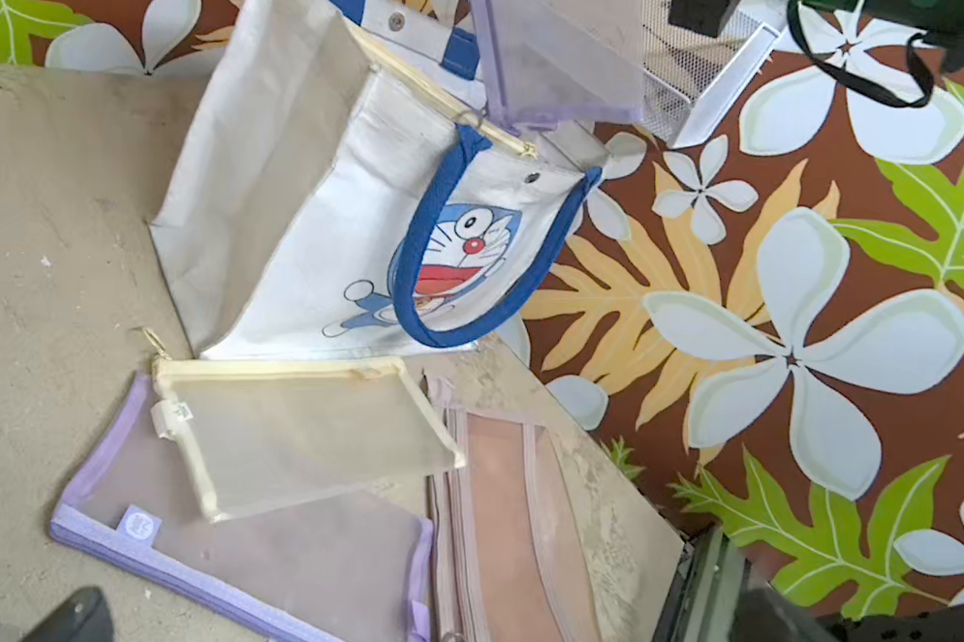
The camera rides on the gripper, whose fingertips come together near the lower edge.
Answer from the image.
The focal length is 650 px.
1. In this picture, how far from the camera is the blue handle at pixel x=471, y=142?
15.6 inches
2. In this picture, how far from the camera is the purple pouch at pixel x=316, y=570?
15.8 inches
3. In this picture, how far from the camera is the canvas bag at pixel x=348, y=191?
16.4 inches
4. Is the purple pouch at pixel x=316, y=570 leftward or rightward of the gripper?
Left
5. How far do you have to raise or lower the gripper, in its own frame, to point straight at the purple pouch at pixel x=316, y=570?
Down by 10.0 inches
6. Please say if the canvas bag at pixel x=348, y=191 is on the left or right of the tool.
Left
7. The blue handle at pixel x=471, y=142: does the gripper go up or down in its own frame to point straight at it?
Down
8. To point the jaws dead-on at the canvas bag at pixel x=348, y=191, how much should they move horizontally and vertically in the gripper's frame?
Left by 1.9 inches and down by 2.5 inches
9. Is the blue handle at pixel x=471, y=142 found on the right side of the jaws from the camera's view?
Yes
